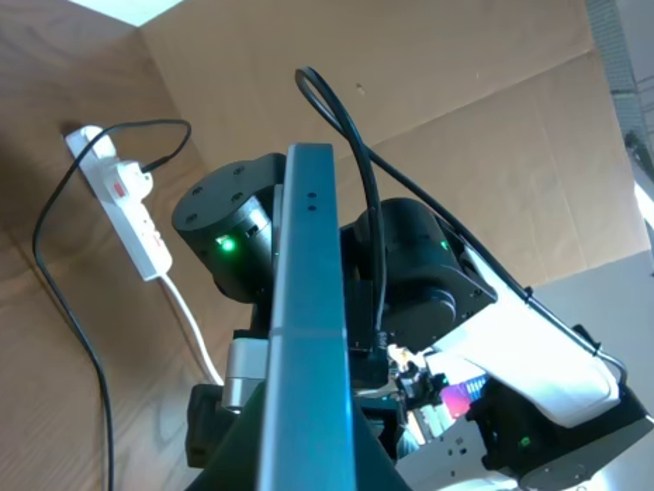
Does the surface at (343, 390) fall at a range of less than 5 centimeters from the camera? No
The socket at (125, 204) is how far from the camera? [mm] 557 millimeters.
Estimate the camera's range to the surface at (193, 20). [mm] 886 millimeters, roughly.
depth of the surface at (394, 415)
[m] Its depth is about 0.227 meters.
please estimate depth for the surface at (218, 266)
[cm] Its depth is about 24.2 centimeters.
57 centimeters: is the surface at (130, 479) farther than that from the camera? No
